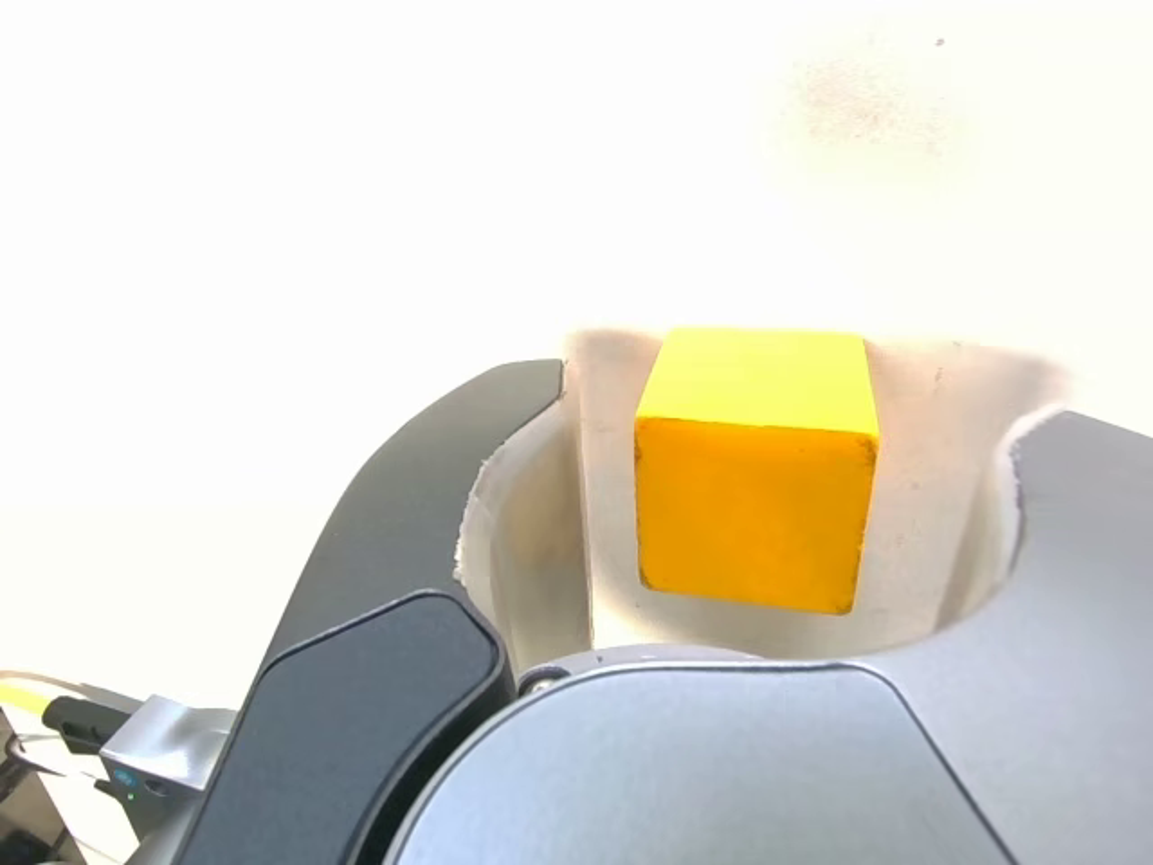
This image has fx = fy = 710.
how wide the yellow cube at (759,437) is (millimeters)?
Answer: 36 mm wide.
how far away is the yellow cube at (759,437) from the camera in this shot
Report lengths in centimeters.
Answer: 10.6 cm from the camera.
